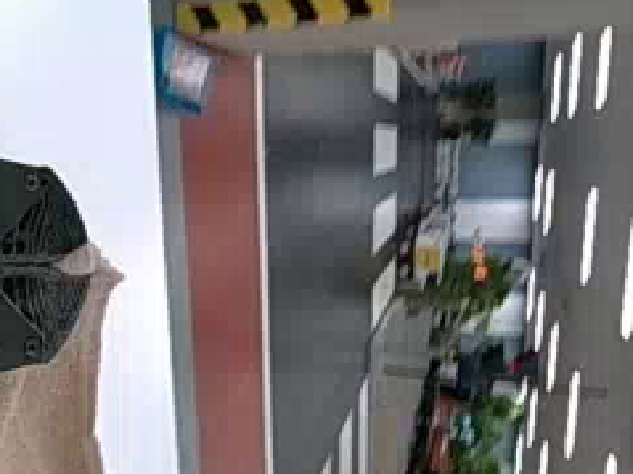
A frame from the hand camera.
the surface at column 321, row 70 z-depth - 438.8 centimeters
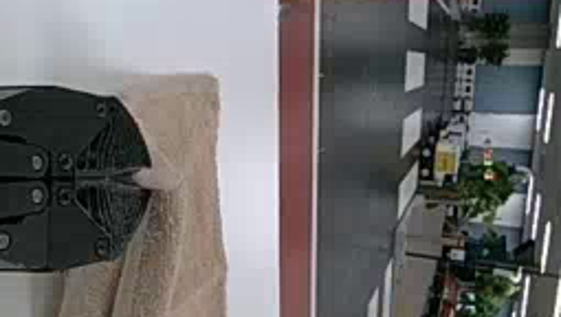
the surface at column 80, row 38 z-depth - 34.5 centimeters
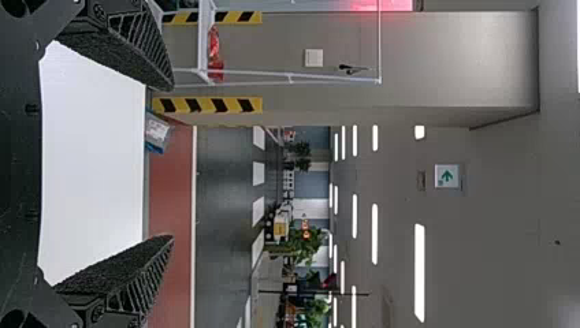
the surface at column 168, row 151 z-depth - 248.1 centimeters
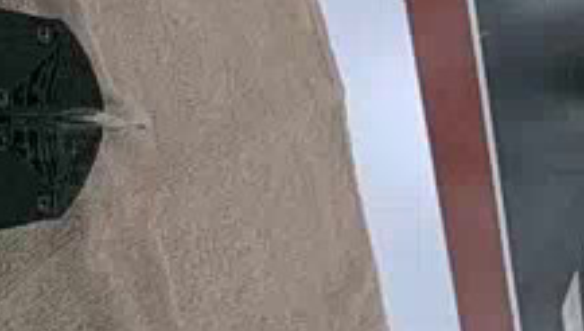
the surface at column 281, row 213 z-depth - 33.3 centimeters
